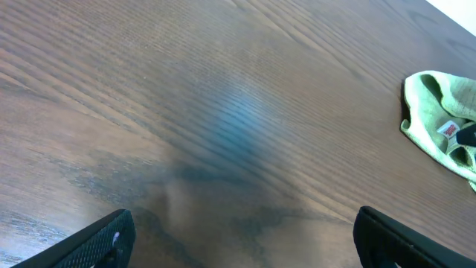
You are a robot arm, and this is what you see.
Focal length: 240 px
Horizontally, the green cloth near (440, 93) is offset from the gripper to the right.
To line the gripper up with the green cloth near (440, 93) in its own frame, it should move 28.9 centimeters to the right and 2.6 centimeters down.
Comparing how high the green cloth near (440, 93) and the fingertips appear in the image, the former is higher.
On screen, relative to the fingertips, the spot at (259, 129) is higher.
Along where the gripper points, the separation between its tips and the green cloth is 26.5 centimeters.
